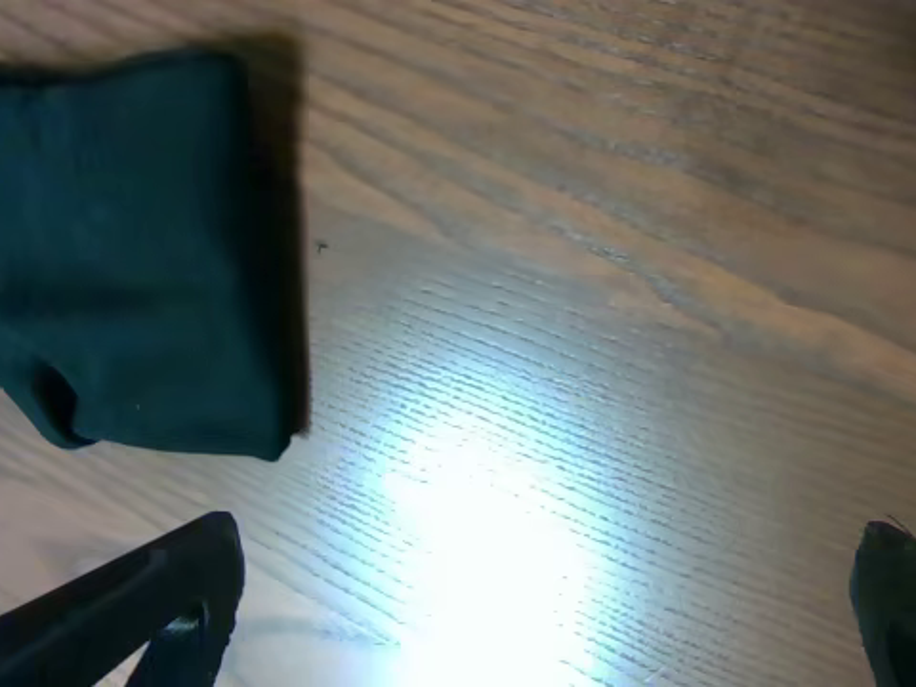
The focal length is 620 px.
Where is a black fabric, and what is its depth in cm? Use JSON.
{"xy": [115, 275], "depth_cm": 25.5}
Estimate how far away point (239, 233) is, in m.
0.240
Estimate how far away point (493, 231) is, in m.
0.237
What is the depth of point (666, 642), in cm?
24.7
